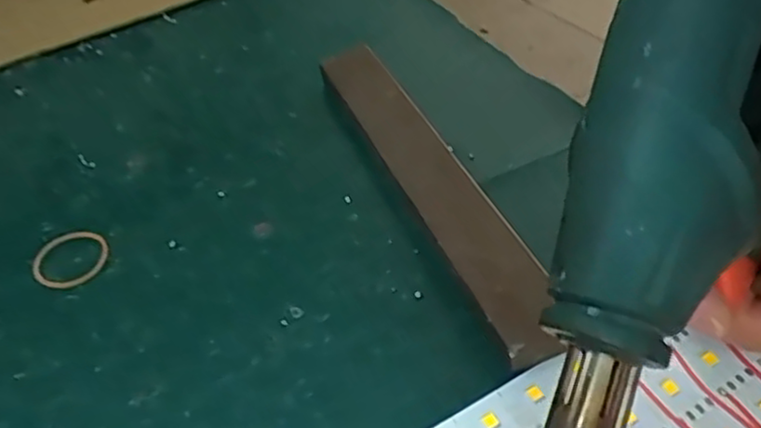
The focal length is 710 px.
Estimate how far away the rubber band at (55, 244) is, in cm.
31.1
